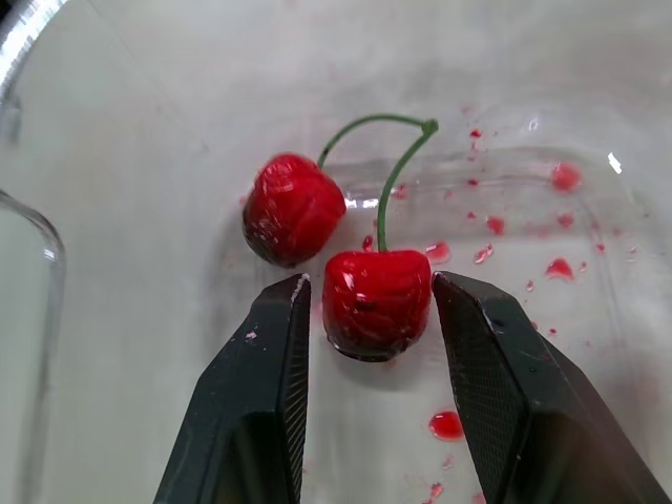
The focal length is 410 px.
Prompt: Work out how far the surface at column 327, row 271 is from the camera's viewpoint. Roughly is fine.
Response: ~0.11 m

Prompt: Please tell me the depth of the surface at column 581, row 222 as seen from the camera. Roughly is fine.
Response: ~0.12 m

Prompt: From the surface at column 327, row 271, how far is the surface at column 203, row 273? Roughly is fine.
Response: ~0.05 m

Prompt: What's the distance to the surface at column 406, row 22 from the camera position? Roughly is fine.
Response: ~0.14 m

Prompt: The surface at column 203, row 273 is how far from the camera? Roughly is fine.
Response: ~0.13 m

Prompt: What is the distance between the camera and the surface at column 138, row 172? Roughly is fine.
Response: ~0.14 m

